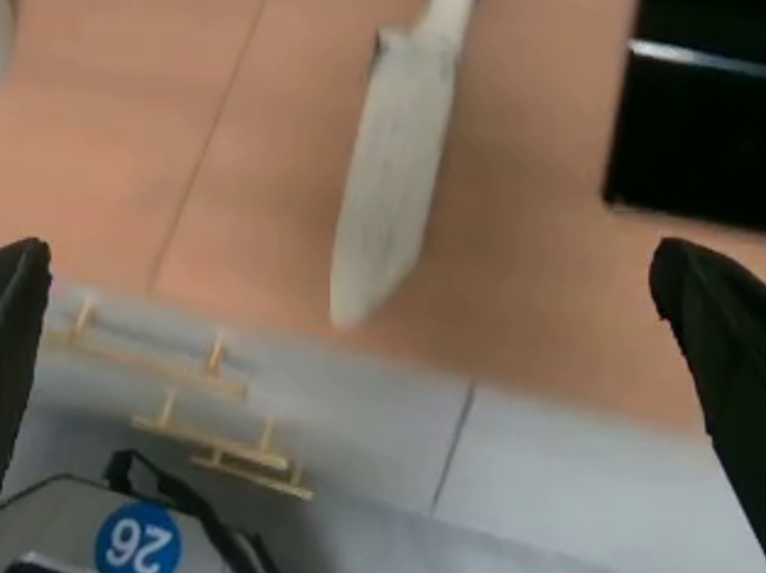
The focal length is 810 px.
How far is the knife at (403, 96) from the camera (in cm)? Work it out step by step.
Physical size ≈ 4.1 cm
Edges: (368, 88), (451, 108)
Apparent size = √((451 − 368)² + (108 − 88)²) = 85 px
Distance from the camera = focal length × physical size ÷ apparent size = 810 × 4.1 ÷ 85 = 39.1 cm
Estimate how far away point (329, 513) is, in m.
1.070
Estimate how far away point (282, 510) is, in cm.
107.7
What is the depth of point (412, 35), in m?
0.389
